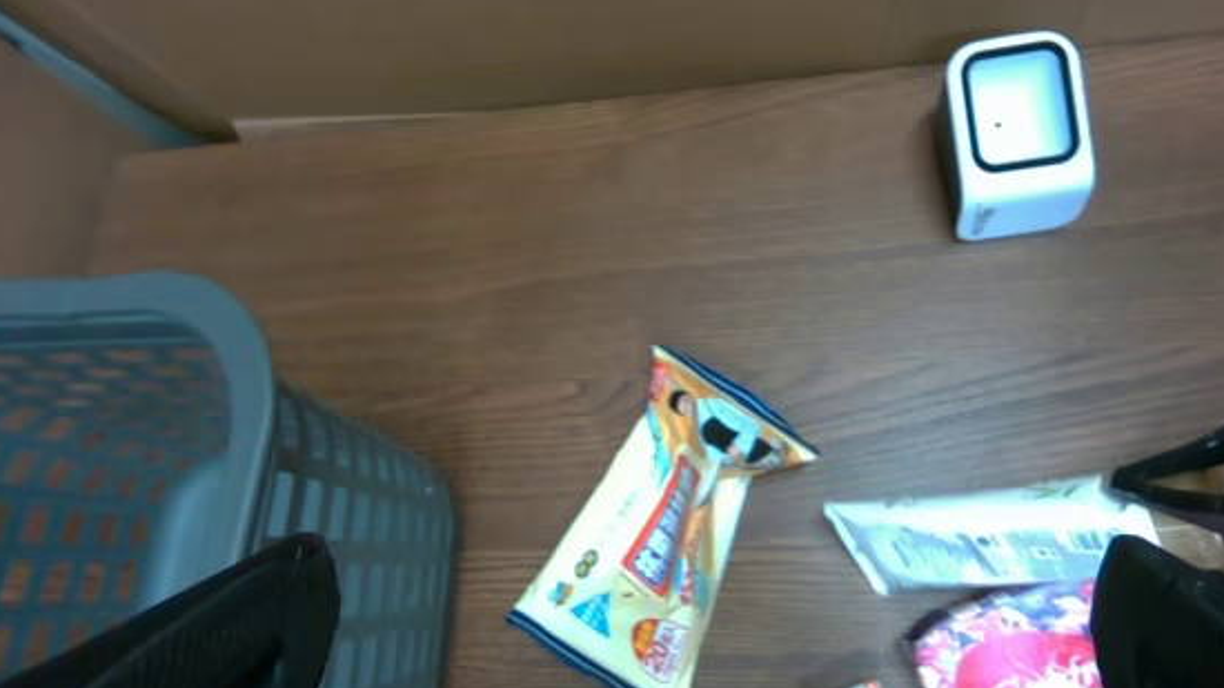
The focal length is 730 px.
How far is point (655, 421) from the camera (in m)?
0.513
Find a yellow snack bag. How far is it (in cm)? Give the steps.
Position in the image: (617, 600)
Endpoints: (592, 674), (747, 390)
Size in the image = √((747 − 592)² + (674 − 390)²) = 324 px
True size ≈ 21.0 cm
Distance = focal length × true size / size in the image = 730 × 21.0 / 324 = 47.3 cm
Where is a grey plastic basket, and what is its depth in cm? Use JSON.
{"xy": [168, 462], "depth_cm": 51.3}
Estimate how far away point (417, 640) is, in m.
0.439
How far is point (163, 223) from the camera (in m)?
0.672
